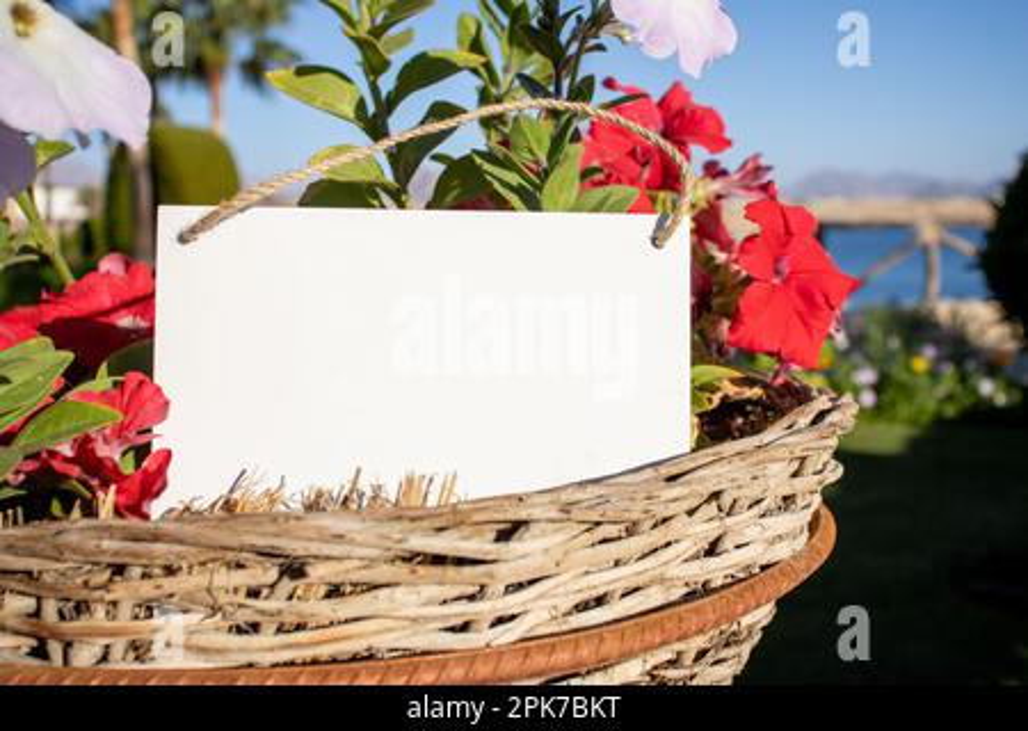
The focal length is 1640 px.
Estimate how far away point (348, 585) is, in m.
0.533
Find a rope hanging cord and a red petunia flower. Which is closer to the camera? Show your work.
Rope hanging cord: at (444, 126), depth ≈ 60.0 cm
Red petunia flower: at (786, 286), depth ≈ 70.6 cm
Compare the depths: 60.0 < 70.6
Closer: rope hanging cord
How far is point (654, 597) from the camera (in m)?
0.571
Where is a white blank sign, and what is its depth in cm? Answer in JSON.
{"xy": [421, 350], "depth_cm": 60.6}
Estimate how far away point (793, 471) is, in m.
0.606
